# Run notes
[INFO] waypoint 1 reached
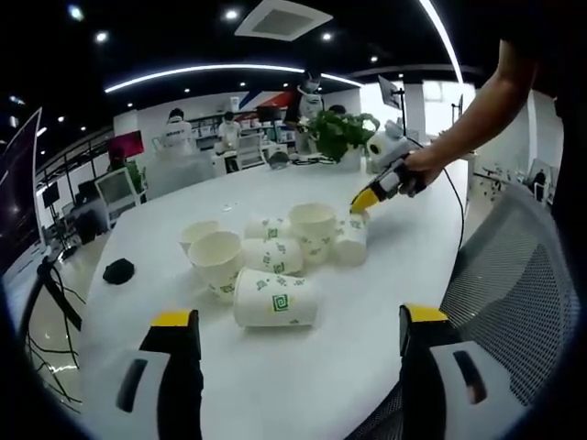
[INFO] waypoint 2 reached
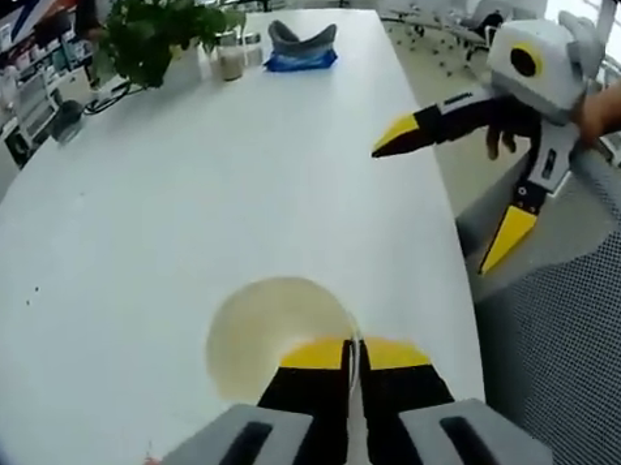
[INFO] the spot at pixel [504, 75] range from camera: 0.14 m
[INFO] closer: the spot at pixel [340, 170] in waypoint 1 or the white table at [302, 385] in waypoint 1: the white table at [302, 385] in waypoint 1
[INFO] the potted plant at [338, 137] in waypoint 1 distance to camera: 0.77 m
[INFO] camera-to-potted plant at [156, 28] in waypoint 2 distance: 0.39 m
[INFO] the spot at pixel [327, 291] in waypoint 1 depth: 0.26 m
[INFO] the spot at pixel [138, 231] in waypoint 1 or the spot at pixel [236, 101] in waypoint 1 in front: the spot at pixel [138, 231] in waypoint 1
